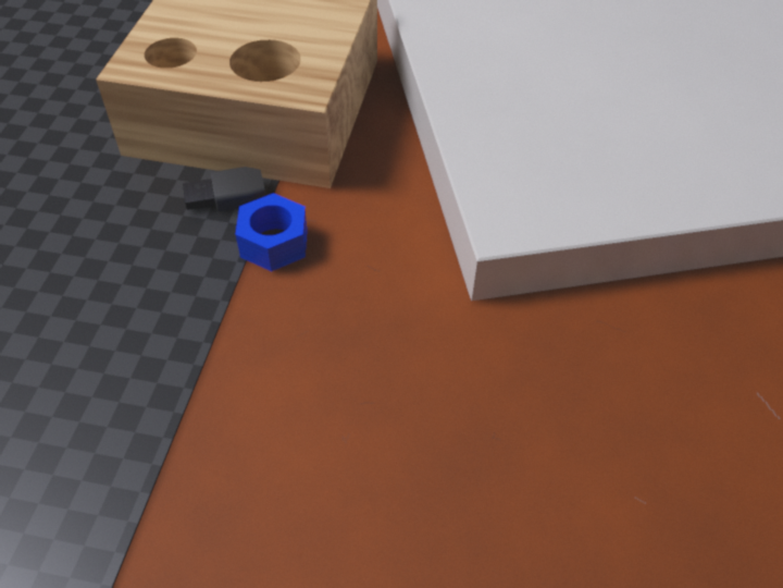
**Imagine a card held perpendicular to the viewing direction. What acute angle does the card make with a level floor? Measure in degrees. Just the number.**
39

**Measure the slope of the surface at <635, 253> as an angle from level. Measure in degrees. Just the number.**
90

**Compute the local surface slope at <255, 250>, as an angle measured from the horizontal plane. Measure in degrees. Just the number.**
90

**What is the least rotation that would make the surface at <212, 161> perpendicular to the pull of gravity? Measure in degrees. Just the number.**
90

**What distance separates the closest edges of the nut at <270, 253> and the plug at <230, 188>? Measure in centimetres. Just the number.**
1

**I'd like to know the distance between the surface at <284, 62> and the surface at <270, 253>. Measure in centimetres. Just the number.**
10

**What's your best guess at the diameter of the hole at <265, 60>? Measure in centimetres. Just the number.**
3

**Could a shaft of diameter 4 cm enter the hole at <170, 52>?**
nope

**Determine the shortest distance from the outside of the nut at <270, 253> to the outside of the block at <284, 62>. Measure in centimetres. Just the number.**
2

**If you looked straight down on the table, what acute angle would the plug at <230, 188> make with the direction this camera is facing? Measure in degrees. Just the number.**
75

